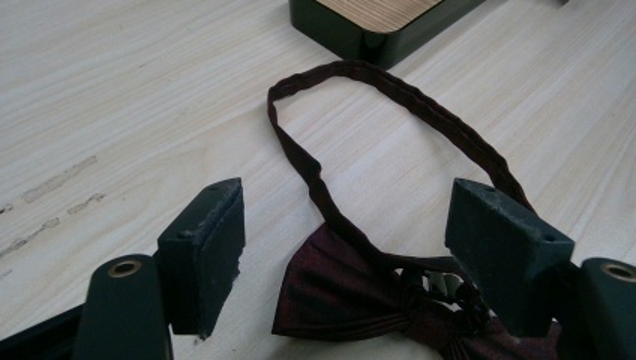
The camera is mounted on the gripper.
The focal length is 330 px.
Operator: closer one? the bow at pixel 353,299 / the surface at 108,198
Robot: the bow at pixel 353,299
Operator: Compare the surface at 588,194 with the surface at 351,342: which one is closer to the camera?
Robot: the surface at 351,342
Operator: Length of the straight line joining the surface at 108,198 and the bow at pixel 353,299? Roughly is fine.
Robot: approximately 134 mm
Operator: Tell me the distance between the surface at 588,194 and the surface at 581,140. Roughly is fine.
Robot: approximately 40 mm
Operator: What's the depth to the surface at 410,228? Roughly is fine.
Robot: approximately 163 mm
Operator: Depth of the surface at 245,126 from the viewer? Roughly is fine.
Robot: approximately 195 mm
